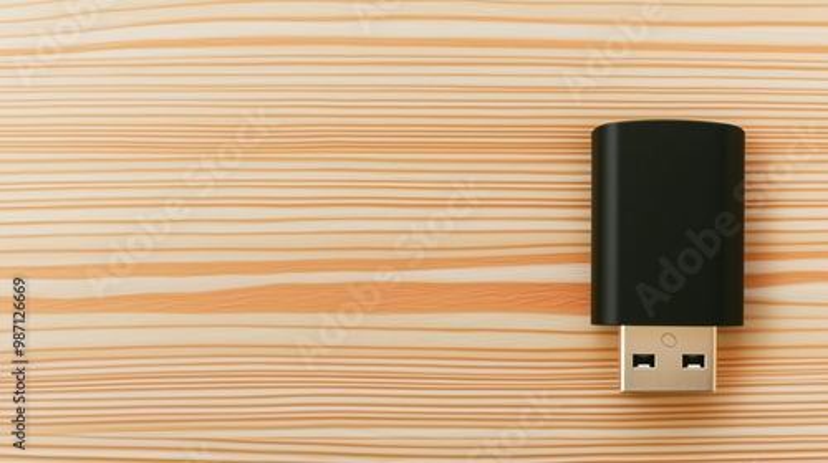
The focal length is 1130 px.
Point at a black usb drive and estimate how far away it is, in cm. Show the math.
Position in the image: (668, 247)
Opposite edges: (668, 121), (668, 389)
Size in the image = 389 − 121 = 268 px
Real size ≈ 3.4 cm
Depth = focal length × real size ÷ size in the image = 1130 × 3.4 ÷ 268 = 14.3 cm
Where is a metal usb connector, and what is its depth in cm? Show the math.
Position in the image: (668, 357)
Opposite edges: (621, 359), (714, 357)
Size in the image = √((714 − 621)² + (359 − 357)²) = 93 px
Real size ≈ 1.2 cm
Depth = focal length × real size ÷ size in the image = 1130 × 1.2 ÷ 93 = 14.6 cm
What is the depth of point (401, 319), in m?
0.151
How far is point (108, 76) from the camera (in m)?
0.151
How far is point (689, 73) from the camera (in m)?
0.153
